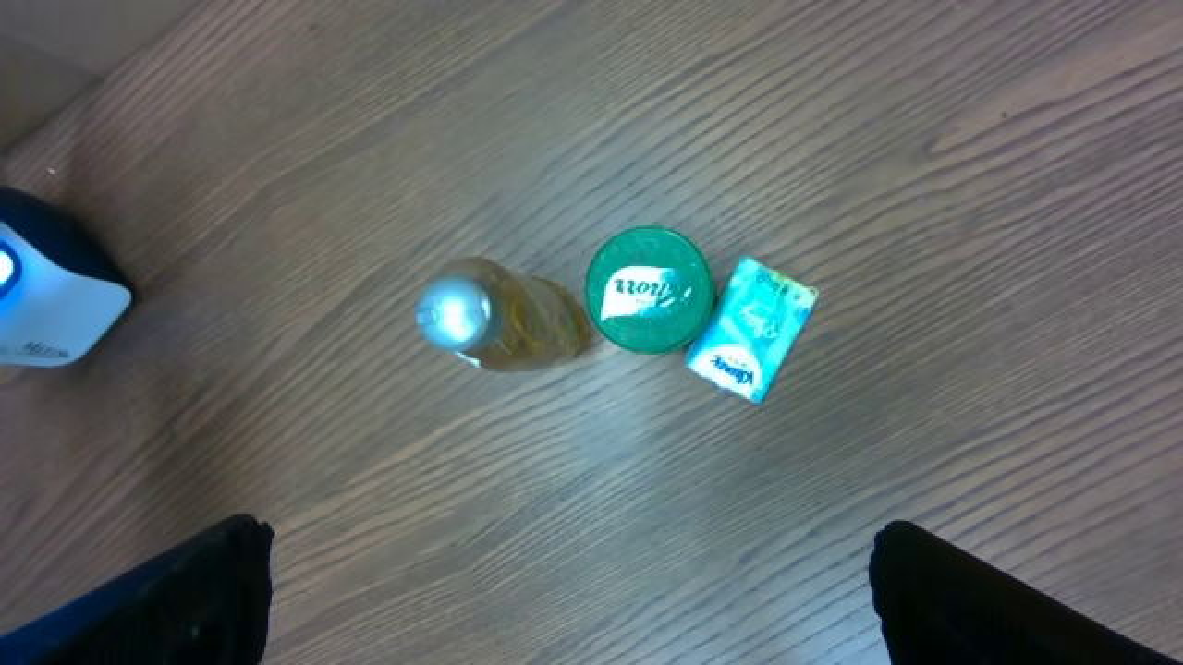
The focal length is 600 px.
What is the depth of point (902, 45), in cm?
36.2
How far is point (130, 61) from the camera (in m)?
0.463
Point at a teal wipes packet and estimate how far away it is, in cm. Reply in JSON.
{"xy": [736, 357], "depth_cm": 35.2}
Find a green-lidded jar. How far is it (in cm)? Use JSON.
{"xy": [651, 289], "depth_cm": 29.9}
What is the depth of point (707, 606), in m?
0.379
